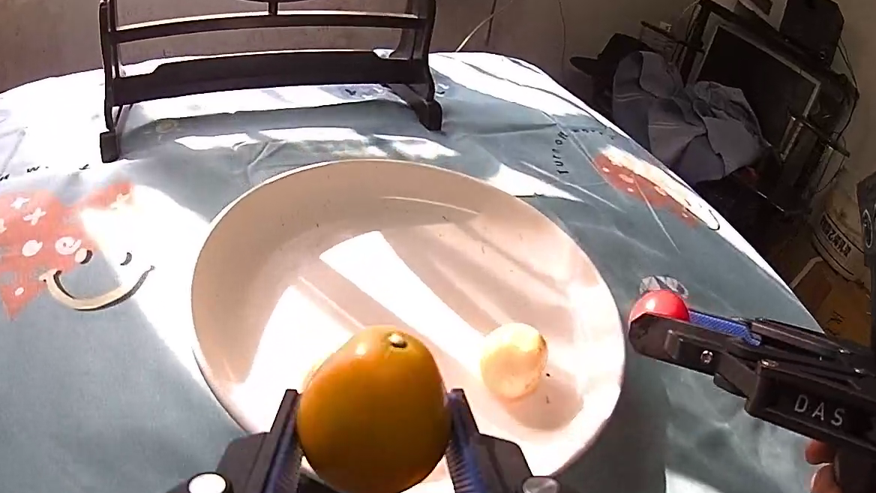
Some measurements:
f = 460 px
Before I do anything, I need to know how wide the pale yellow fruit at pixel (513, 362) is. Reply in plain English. Looks like 1.4 inches.
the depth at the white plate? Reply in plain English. Roughly 13.3 inches.
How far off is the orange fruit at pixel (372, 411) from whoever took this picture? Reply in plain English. The camera is 3.8 inches from the orange fruit at pixel (372, 411).
